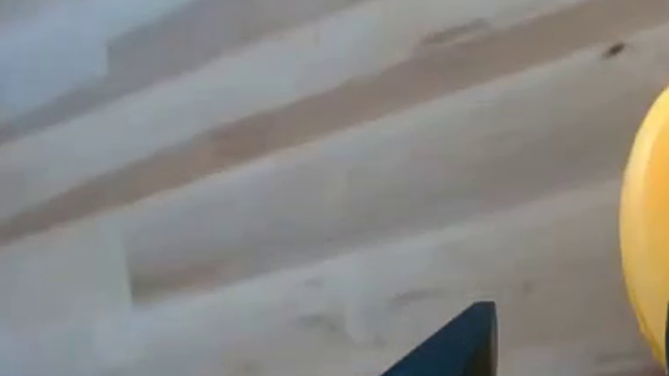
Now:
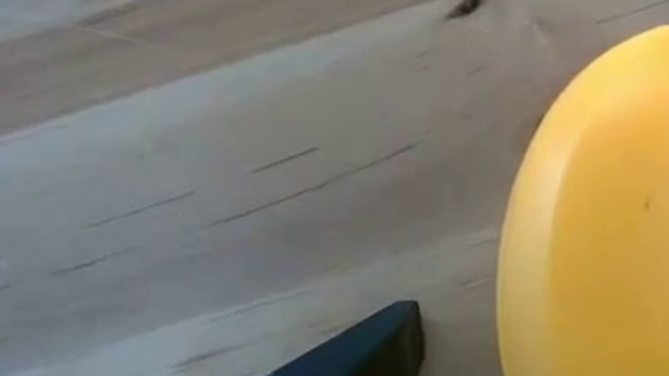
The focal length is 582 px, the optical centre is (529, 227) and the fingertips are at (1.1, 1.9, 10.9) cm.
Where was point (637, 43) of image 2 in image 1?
out of view
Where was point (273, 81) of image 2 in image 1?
[502, 94]
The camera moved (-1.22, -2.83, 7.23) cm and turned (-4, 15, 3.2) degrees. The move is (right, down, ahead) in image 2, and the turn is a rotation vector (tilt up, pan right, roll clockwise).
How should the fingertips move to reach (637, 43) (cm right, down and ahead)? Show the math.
In image 1: out of view, so can't triangulate
Depth ≈ 9.2 cm
Right of the camera = (x − centre x) × depth ÷ focal length = (637 − 529) × 9.2 ÷ 582 = 1.7 cm
Down from the camera = (y − centre y) × depth ÷ focal length = (43 − 227) × 9.2 ÷ 582 = -2.9 cm
Offset = (right, down, depth) − fingertips = (1.7, -2.9, 9.2) − (1.1, 1.9, 10.9) = (0.6, -4.8, -1.7) cm
Between the fingers? no
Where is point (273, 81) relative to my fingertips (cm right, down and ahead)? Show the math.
In image 1: (502, 94)
Lens distortion: small
Corrected for the turn = (502, 94) rotated by (4, -15, -3.2) degrees = (332, 49)
Disparity in x = 332 − 273 = 59 px
Pixels from centre = 332 − 529 = -197 px
Depth = (focal length × move right − pixels from centre × move ahead) ÷ disparity = (582 × (-1.22) − (-197) × 7.23) ÷ 59 = (-710.04 − (-1424.31)) ÷ 59 = 714.27 ÷ 59 = 12.1 cm
Right of the camera = (x − centre x) × depth ÷ focal length = (273 − 529) × 12.1 ÷ 582 = -5.3 cm
Down from the camera = (y − centre y) × depth ÷ focal length = (81 − 227) × 12.1 ÷ 582 = -3.0 cm
Offset = (right, down, depth) − fingertips = (-5.3, -3.0, 12.1) − (1.1, 1.9, 10.9) = (-6.4, -4.9, 1.2) cm
Between the fingers? no
